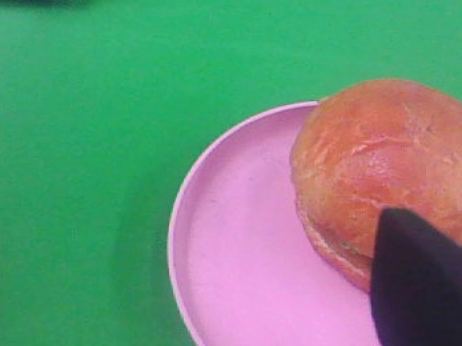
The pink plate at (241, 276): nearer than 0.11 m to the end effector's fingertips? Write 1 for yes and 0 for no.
0
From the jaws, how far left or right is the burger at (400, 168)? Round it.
0.11 m right
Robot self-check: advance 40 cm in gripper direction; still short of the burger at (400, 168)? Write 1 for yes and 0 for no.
0
